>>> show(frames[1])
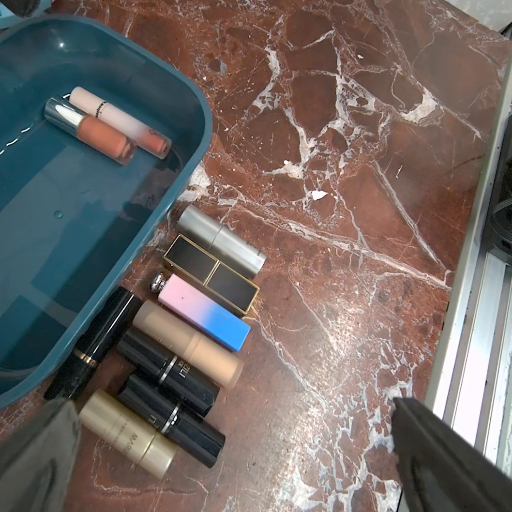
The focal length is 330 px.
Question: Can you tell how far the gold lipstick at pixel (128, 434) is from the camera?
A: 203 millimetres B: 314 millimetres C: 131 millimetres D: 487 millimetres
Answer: A

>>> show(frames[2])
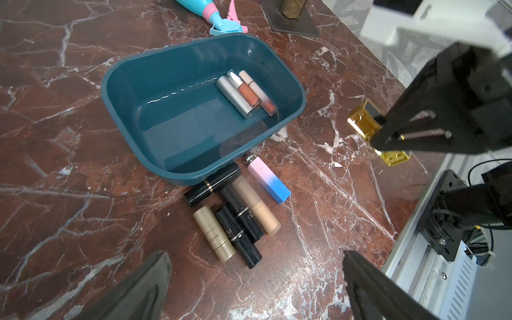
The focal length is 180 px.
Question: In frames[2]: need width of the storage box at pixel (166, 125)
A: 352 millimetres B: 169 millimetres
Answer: B

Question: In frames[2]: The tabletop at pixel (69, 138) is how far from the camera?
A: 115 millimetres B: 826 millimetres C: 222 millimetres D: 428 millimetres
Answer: C

